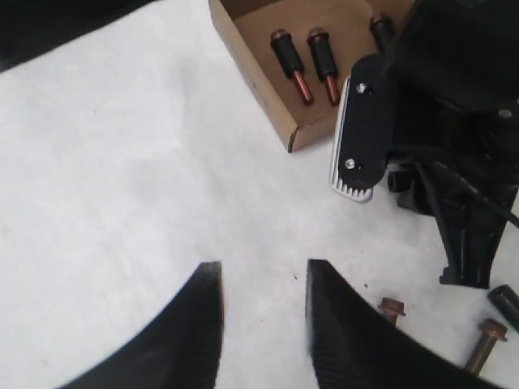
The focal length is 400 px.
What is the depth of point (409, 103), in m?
0.179
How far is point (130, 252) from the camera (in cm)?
29.6
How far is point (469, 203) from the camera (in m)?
0.195
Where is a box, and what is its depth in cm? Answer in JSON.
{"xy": [246, 23], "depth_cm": 34.1}
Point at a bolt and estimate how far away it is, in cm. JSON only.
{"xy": [392, 307], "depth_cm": 28.1}
